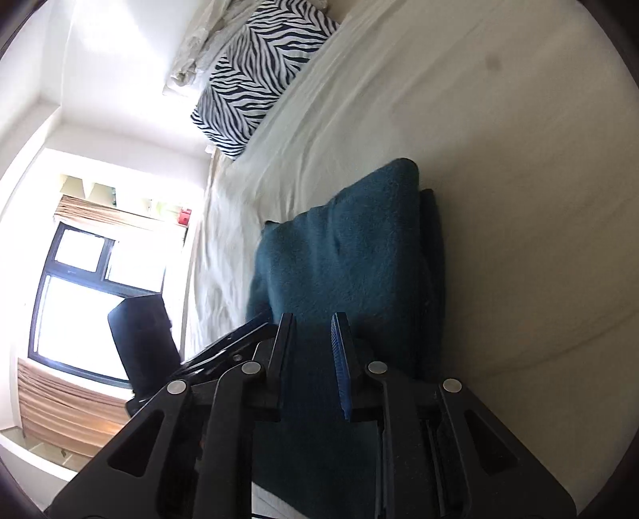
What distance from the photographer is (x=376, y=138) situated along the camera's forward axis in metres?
0.223

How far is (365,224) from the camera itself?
15.8cm

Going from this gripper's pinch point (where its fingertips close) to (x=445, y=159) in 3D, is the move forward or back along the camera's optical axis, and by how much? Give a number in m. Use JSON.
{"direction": "forward", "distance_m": 0.024}

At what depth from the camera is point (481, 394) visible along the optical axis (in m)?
0.099

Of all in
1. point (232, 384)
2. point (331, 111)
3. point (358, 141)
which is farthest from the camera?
point (331, 111)

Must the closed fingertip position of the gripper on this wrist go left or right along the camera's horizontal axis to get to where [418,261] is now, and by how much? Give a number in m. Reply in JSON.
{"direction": "right", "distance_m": 0.057}

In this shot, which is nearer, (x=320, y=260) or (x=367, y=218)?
(x=367, y=218)

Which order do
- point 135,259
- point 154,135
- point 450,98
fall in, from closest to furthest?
1. point 450,98
2. point 154,135
3. point 135,259

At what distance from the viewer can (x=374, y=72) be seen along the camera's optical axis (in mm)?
244

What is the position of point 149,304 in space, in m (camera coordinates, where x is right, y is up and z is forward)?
(-0.149, -0.044, 0.184)

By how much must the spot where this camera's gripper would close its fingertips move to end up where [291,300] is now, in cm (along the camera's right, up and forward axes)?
(-2.0, 0.0, 7.2)

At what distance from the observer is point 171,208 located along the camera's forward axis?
228.6 cm

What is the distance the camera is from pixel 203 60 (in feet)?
2.135

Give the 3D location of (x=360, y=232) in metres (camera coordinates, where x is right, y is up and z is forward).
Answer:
(0.030, 0.016, 0.161)

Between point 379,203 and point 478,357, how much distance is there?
0.373 feet

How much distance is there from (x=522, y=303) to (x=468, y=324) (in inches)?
1.42

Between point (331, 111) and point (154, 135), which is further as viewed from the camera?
point (154, 135)

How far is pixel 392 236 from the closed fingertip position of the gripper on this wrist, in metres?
0.065

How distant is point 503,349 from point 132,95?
2.480 meters

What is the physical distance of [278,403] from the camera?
66mm

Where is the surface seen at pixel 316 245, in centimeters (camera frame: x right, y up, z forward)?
(0.2, 0.9, 20.1)

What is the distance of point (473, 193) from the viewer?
0.133 metres

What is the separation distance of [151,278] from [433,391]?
2862 mm

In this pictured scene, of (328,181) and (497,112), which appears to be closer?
(497,112)

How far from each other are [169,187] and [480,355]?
7.823 ft

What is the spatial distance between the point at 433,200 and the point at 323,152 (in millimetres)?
193

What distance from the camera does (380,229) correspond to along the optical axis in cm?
14.7
